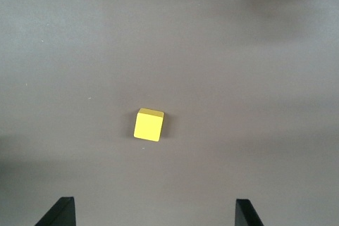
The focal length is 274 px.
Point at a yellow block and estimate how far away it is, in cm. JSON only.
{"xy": [149, 124], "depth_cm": 52.4}
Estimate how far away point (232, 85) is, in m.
0.558
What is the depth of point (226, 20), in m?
0.534
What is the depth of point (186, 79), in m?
0.556
